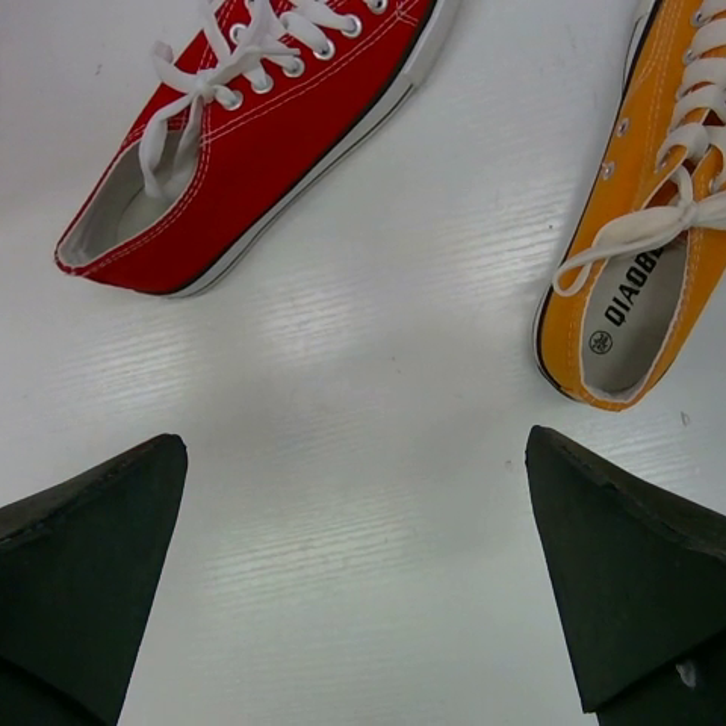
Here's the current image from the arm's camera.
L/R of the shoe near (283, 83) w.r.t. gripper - Left.
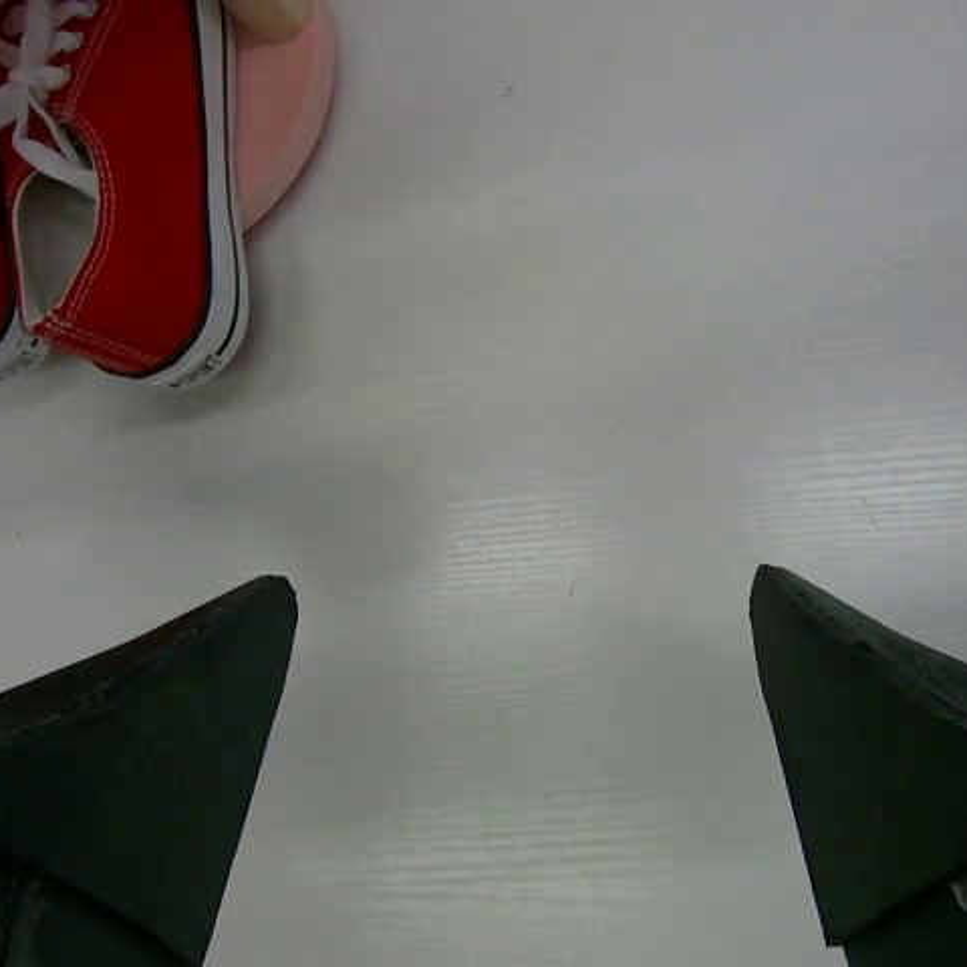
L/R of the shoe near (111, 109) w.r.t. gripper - Left.
